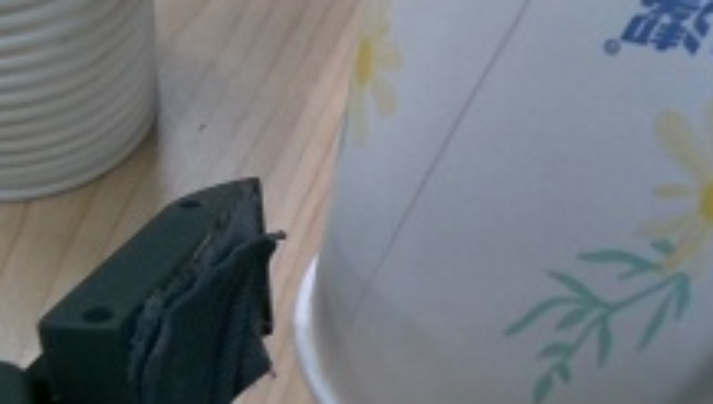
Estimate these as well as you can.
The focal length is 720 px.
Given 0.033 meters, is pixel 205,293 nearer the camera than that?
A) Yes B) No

B) No

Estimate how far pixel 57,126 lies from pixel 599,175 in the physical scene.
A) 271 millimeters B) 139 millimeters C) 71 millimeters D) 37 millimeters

B) 139 millimeters

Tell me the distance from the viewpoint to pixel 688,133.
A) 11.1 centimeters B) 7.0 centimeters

B) 7.0 centimeters

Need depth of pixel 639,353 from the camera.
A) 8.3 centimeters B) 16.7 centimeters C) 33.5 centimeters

A) 8.3 centimeters

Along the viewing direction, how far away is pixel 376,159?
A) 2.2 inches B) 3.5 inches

B) 3.5 inches

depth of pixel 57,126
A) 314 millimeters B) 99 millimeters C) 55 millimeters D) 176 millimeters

D) 176 millimeters

